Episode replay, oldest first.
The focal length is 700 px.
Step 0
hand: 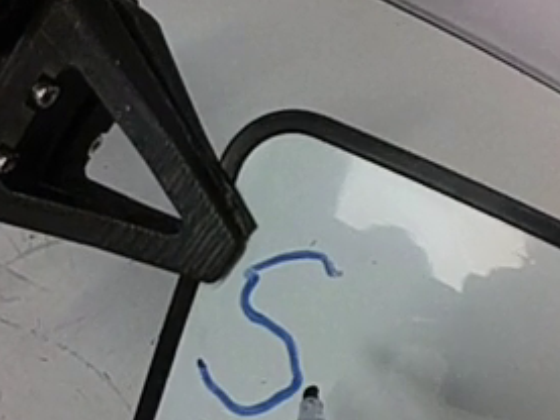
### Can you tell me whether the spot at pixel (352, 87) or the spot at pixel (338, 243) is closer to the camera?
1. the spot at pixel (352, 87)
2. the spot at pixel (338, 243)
2. the spot at pixel (338, 243)

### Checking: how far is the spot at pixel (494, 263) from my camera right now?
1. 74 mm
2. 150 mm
2. 150 mm

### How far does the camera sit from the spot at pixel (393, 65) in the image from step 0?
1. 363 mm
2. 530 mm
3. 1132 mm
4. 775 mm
2. 530 mm

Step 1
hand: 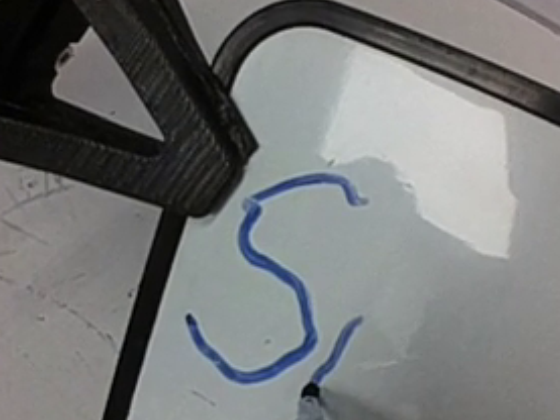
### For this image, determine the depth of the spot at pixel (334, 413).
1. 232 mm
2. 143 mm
2. 143 mm

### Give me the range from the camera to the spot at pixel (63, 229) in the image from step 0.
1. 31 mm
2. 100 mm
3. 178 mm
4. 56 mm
3. 178 mm

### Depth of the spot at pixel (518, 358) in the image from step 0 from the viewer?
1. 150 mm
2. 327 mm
1. 150 mm

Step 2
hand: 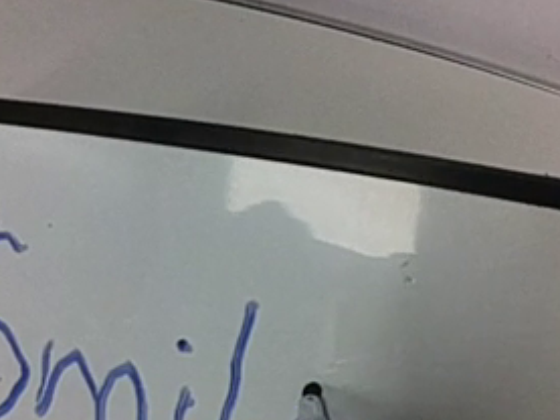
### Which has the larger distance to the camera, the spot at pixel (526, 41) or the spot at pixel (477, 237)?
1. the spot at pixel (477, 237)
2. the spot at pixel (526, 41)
2. the spot at pixel (526, 41)

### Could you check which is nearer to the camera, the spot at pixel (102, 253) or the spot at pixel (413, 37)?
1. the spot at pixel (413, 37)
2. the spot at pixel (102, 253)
2. the spot at pixel (102, 253)

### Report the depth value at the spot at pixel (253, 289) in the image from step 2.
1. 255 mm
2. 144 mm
2. 144 mm

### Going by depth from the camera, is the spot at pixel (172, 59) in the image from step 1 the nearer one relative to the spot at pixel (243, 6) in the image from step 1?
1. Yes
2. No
1. Yes

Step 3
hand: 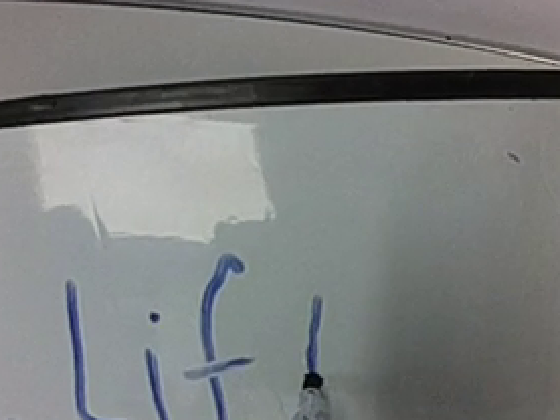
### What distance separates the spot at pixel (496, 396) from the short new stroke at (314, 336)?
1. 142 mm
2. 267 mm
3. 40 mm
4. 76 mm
3. 40 mm

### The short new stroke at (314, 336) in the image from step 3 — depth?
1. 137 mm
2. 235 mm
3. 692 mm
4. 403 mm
1. 137 mm

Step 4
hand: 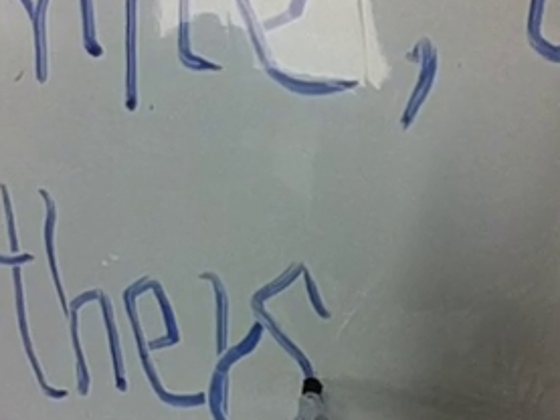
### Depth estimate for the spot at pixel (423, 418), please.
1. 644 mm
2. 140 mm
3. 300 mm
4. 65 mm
2. 140 mm

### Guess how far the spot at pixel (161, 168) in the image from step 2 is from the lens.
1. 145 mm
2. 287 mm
1. 145 mm

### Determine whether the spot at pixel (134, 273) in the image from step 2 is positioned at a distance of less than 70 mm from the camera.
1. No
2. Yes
1. No

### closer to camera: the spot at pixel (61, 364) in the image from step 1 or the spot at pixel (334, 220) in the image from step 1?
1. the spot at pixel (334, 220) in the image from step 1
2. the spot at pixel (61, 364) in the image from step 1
1. the spot at pixel (334, 220) in the image from step 1

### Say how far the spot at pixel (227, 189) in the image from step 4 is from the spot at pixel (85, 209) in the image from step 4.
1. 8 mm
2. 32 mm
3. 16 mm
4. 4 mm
2. 32 mm

